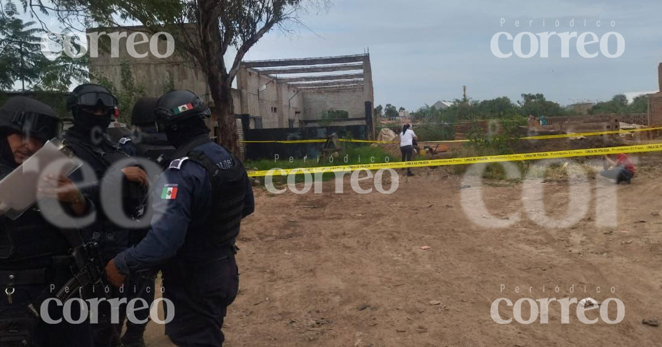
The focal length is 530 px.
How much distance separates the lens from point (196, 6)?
446 inches

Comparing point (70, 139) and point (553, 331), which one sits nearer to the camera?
point (70, 139)

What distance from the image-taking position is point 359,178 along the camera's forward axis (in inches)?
559

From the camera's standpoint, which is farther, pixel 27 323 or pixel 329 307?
pixel 329 307

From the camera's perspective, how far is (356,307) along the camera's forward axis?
4.79 meters

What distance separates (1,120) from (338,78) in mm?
28878

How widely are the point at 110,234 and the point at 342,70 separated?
24295 millimetres

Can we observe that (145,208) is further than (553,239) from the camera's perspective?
No

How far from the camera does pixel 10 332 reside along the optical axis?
245cm

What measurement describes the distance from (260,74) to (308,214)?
16759 mm

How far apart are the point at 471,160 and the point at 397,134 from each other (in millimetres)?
15872

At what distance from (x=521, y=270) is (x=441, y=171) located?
28.9 feet

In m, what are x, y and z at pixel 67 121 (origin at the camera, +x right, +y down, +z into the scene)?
(-1.81, -0.36, 3.62)

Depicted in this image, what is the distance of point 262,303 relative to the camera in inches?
200

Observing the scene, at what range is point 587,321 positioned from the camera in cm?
427

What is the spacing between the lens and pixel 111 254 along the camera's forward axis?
11.2 feet

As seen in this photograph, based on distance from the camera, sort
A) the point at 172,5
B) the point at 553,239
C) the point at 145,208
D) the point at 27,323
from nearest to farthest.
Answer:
1. the point at 27,323
2. the point at 145,208
3. the point at 553,239
4. the point at 172,5

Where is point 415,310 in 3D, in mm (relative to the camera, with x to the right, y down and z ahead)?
(739, 1202, 4605)

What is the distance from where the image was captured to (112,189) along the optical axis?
3.09 meters

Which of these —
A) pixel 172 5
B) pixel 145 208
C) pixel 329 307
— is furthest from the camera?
pixel 172 5

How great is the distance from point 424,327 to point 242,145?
1586cm

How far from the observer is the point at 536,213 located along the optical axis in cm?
824

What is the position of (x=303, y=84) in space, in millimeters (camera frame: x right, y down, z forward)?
(-1751, -5601, 33156)
